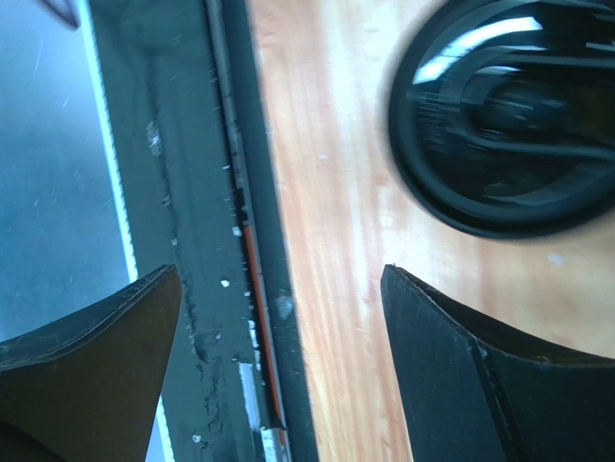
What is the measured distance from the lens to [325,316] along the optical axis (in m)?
0.29

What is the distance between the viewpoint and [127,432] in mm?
99

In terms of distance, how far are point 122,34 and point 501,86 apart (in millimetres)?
310

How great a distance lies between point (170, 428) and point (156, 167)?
9.41 inches

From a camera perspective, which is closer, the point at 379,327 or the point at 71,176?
the point at 379,327

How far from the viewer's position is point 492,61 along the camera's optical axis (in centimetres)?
12.8

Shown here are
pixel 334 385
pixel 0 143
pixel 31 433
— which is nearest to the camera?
pixel 31 433

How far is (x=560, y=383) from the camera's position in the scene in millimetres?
56

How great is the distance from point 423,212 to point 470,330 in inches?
6.48

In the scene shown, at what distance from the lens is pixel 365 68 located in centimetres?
24.9

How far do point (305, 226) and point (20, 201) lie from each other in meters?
0.35

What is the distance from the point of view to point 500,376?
71 mm

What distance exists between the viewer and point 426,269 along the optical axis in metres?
0.25

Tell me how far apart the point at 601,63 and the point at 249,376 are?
11.55 inches

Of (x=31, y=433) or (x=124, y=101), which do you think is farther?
(x=124, y=101)

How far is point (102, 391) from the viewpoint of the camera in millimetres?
85

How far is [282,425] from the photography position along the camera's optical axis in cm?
32.7

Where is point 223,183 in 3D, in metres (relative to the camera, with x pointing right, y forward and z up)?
(-0.064, 0.309, 0.036)

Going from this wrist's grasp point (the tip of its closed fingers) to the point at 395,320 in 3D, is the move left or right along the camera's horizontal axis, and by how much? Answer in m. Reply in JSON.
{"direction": "right", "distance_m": 0.038}

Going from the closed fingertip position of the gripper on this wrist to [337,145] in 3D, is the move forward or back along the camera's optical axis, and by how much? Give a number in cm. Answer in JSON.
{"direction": "forward", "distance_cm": 11.6}

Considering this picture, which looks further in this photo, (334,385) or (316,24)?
(334,385)

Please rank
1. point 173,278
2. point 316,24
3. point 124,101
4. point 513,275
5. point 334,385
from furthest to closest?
point 124,101 > point 334,385 > point 316,24 > point 513,275 > point 173,278

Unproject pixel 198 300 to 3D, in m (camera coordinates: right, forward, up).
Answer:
(-0.090, 0.335, -0.057)

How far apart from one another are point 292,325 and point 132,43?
0.26 m

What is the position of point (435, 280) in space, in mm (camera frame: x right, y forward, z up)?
(76, 251, -29)

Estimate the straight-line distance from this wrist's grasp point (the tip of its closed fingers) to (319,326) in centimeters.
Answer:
15.3

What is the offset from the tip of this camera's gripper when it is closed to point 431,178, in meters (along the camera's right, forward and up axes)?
(0.052, -0.006, 0.034)
